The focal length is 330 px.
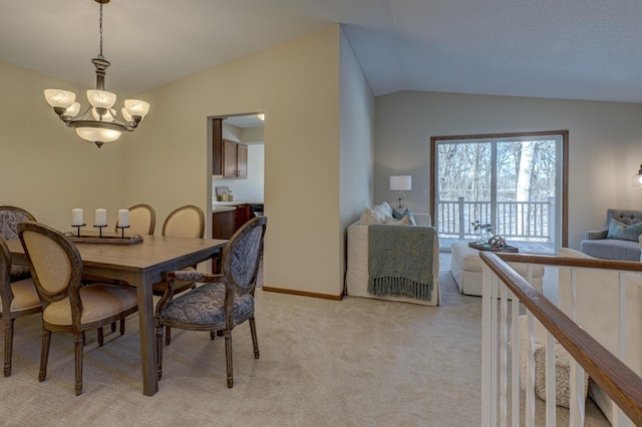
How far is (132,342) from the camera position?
7.85 ft

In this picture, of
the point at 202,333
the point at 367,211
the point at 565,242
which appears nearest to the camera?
the point at 202,333

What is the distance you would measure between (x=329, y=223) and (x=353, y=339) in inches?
49.5

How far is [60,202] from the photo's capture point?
3.82 metres

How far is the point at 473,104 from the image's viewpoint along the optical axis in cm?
553

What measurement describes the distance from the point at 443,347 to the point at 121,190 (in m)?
4.37

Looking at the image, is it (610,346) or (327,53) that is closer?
(610,346)

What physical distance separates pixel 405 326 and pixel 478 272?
1233mm

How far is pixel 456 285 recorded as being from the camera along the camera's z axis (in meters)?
3.80

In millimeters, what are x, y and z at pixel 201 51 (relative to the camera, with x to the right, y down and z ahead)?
(-1289, -1742, 3506)

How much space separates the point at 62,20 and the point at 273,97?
189 cm

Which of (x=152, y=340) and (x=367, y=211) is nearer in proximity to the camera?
(x=152, y=340)

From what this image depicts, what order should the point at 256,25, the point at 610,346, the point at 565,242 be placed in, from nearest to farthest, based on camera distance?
the point at 610,346
the point at 256,25
the point at 565,242

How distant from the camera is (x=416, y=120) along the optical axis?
5844 millimetres

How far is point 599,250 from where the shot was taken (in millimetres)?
4230

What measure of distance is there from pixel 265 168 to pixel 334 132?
0.87 m

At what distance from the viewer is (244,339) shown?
2434 millimetres

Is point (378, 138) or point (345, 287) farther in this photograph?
point (378, 138)

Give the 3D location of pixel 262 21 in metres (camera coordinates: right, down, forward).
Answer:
(-0.55, -1.80, 3.06)

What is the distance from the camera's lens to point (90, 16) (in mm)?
2760

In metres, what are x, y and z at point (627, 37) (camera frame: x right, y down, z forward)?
(2.76, -1.58, 2.93)

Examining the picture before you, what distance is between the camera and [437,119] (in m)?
5.73

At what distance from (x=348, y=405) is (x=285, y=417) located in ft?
1.10
